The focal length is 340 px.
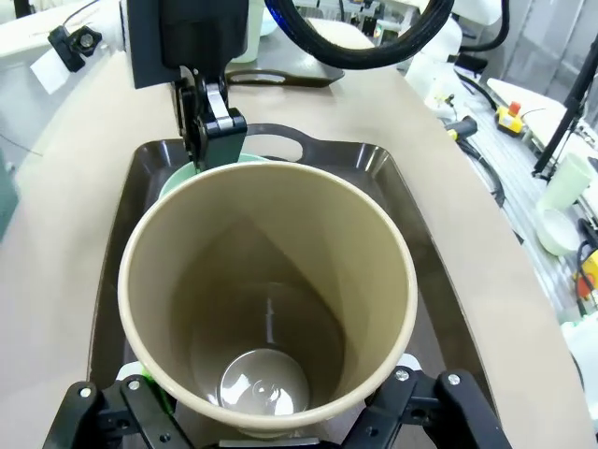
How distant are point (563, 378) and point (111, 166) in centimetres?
55.1

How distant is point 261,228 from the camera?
144 millimetres

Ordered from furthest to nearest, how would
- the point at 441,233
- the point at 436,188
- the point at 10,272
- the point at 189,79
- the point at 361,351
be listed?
the point at 436,188 → the point at 441,233 → the point at 10,272 → the point at 189,79 → the point at 361,351

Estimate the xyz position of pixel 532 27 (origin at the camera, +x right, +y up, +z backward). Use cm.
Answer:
(239.7, 203.6, -231.7)

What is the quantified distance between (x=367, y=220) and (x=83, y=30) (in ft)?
0.654

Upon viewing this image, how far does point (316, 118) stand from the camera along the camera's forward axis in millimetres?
462

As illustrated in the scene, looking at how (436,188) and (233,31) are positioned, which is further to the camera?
(436,188)

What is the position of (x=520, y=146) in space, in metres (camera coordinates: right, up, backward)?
(0.686, 0.255, -0.834)

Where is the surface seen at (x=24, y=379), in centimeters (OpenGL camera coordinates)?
(-21.4, -11.8, -19.1)

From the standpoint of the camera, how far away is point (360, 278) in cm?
12.7

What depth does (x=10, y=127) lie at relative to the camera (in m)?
1.495

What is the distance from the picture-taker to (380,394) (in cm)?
9.0

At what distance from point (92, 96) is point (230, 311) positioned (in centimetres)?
47.2

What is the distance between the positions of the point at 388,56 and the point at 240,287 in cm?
22.3

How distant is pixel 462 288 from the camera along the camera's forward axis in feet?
1.004

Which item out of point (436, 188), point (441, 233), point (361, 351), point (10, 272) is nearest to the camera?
point (361, 351)

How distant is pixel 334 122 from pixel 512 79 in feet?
11.835

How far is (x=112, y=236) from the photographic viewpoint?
0.846 feet

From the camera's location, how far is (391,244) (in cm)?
10.5

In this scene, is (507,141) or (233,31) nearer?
(233,31)

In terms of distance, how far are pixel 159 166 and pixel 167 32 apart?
0.199 m

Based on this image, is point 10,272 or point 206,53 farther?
point 10,272

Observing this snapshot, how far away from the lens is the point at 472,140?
2.599 feet
